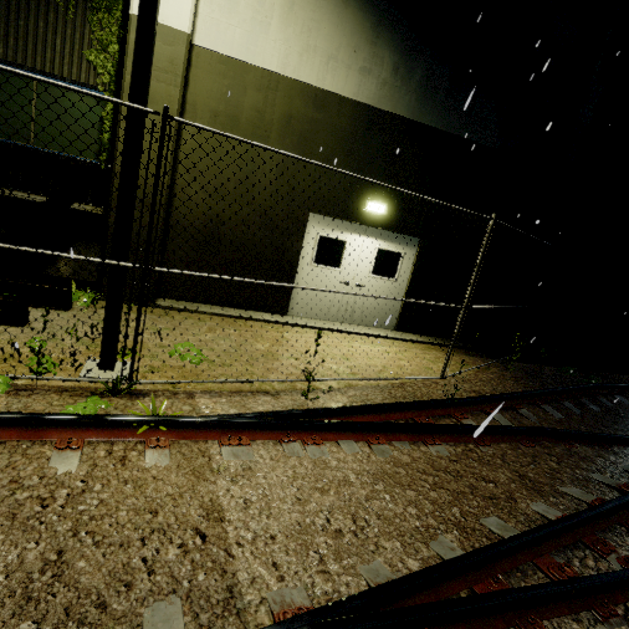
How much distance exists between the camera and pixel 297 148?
8512 mm

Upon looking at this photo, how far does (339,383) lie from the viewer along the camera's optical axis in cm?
650

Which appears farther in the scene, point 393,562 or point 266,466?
point 266,466

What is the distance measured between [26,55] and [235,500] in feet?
32.5

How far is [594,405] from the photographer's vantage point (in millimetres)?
7610

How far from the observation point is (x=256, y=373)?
6.11 metres

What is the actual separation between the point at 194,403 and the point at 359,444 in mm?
1939

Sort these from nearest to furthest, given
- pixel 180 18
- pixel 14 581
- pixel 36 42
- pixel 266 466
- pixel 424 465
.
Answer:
pixel 14 581
pixel 266 466
pixel 424 465
pixel 180 18
pixel 36 42

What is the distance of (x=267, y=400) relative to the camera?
16.7 feet

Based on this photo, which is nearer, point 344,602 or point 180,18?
point 344,602

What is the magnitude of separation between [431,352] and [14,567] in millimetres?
8770

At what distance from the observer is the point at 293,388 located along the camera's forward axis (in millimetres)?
5903

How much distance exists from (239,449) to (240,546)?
3.58 feet

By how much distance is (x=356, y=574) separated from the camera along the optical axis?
2.76 meters

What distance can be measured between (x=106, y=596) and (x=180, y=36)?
807cm

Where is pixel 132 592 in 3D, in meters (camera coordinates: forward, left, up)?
(2.29, 1.05, -1.60)

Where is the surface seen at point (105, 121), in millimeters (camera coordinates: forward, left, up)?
(8678, 4646, 4269)

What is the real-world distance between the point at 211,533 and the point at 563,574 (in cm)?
271

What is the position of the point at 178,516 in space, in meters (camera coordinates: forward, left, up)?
(2.89, 1.00, -1.48)

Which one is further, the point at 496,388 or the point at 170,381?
the point at 496,388

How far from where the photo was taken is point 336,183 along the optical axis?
8979mm

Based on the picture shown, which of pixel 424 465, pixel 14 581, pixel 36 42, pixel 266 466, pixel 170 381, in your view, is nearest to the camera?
pixel 14 581

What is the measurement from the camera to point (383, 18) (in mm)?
8276
